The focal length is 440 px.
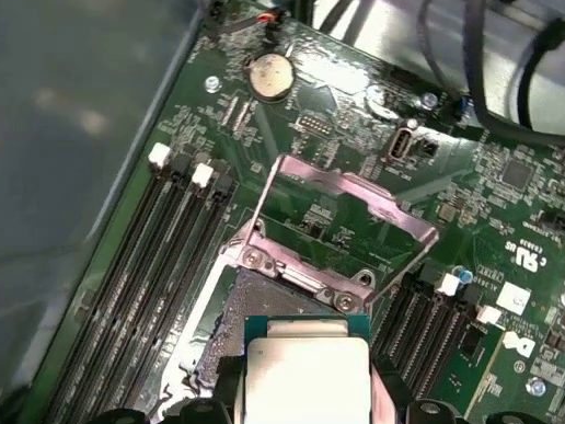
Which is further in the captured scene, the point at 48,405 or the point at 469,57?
the point at 48,405

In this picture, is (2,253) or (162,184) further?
(162,184)

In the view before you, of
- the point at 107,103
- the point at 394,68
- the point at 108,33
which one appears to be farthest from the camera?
the point at 394,68

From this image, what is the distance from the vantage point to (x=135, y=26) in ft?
0.484

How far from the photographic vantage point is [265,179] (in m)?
0.200

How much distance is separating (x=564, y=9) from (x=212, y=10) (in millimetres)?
136

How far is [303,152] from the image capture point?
201mm

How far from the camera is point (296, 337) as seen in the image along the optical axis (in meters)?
0.152

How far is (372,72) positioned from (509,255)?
106 mm

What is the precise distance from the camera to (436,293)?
0.614 feet

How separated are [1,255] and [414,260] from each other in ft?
0.526

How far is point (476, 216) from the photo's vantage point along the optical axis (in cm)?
20.1

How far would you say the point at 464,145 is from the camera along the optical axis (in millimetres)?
201

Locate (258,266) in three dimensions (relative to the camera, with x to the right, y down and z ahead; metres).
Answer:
(-0.010, 0.024, 0.194)

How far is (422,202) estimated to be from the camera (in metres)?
0.201

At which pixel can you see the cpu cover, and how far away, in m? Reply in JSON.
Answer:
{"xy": [301, 267], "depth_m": 0.189}

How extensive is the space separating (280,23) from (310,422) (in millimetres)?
159

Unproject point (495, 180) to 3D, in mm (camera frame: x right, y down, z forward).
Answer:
(99, -15, 201)
